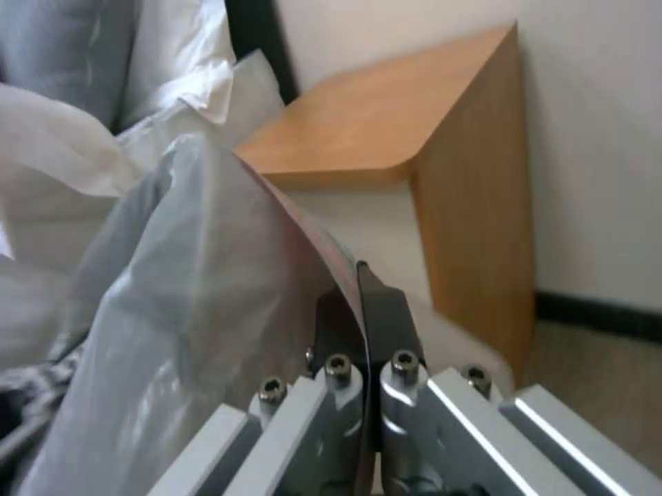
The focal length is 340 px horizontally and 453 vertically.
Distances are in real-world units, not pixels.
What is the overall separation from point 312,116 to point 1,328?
450mm

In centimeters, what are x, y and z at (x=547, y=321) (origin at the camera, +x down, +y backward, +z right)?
(10.9, -67.4, 43.8)

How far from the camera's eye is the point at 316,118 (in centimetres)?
51.6

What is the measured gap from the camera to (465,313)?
1.362ft

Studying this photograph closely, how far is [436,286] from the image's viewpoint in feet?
1.184

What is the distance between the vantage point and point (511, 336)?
565 millimetres

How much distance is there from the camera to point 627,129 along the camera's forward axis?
470mm

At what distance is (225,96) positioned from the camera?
631 mm

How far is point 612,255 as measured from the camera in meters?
0.559

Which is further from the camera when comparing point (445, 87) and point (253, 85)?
point (253, 85)

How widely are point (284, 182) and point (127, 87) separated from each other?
46.6 centimetres

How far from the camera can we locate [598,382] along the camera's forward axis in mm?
566

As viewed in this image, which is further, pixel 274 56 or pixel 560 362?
pixel 274 56

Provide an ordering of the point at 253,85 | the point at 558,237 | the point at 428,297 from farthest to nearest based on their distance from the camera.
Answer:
1. the point at 253,85
2. the point at 558,237
3. the point at 428,297

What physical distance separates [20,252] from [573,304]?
2.875 ft

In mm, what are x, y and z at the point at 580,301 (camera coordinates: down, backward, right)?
(73, -626, 468)

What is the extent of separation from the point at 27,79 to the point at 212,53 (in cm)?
29.3

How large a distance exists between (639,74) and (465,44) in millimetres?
220

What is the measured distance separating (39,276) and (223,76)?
15.04 inches

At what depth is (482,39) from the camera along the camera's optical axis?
47.3cm

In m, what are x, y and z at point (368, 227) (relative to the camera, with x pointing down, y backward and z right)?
(-0.019, -0.377, 0.041)

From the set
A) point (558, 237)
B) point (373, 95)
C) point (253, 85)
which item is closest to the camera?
point (373, 95)

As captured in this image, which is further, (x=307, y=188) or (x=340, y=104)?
(x=340, y=104)
